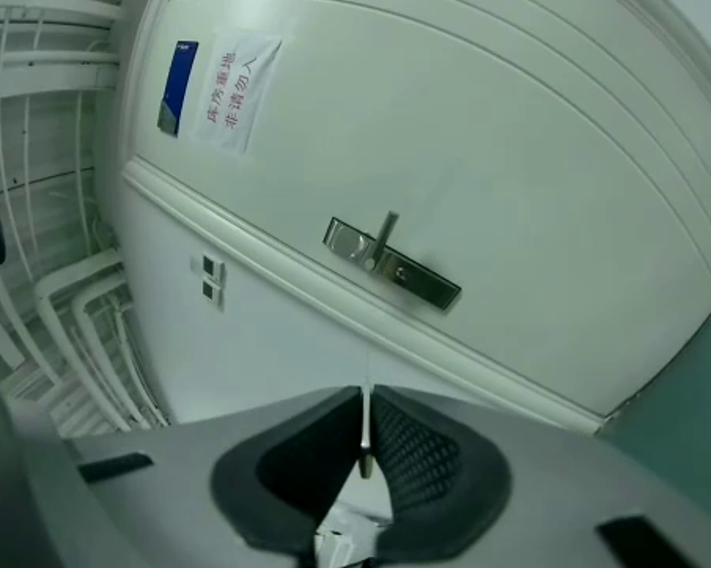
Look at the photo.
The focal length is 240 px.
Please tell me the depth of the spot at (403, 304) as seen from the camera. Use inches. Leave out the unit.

21.9

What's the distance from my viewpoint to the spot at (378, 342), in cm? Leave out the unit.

60.2

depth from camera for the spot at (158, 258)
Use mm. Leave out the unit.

816

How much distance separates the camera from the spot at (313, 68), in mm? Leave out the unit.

367

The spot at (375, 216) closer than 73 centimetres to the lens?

Yes.

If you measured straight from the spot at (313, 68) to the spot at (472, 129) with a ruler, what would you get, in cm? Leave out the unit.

33.1

